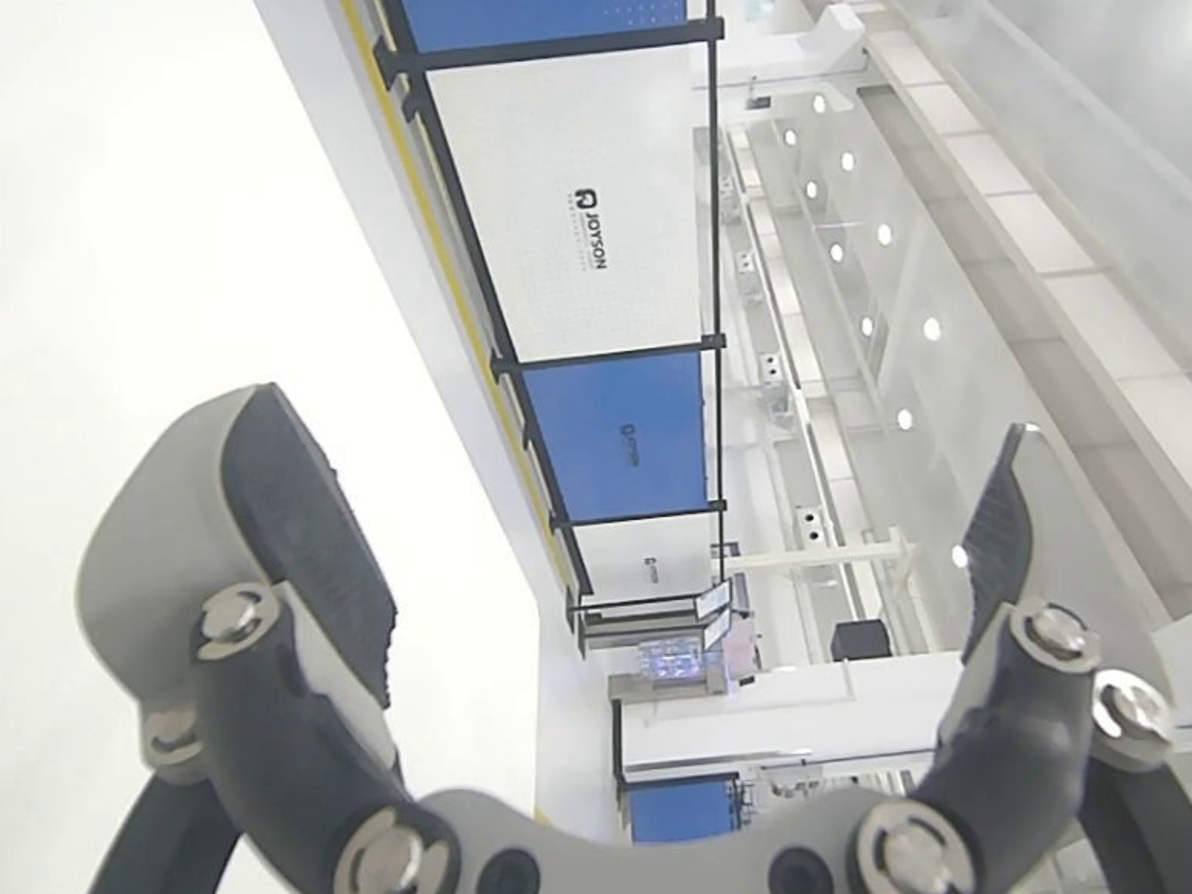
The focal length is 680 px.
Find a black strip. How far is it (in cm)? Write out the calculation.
Location: (689, 33)
Endpoints: (399, 66), (724, 28)
Size in the image = √((724 − 399)² + (66 − 28)²) = 327 px
Actual size ≈ 104.9 cm
Distance from the camera = focal length × actual size / size in the image = 680 × 104.9 / 327 = 218.1 cm
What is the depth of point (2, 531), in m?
0.22
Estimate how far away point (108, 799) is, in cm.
24.9
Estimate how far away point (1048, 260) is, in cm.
588.8
